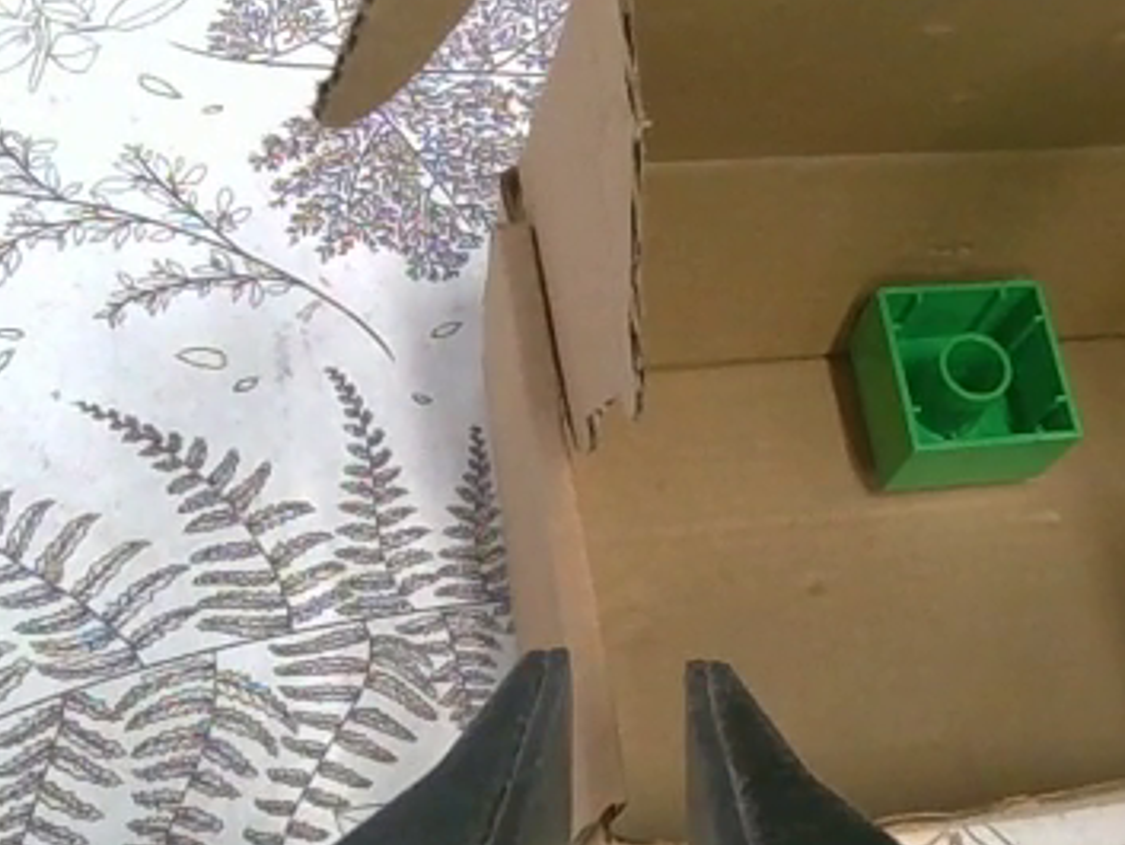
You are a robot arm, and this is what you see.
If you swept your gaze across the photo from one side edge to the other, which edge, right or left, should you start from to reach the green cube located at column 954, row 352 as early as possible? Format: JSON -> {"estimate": "right"}
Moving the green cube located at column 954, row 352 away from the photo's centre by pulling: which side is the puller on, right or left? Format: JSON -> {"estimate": "right"}
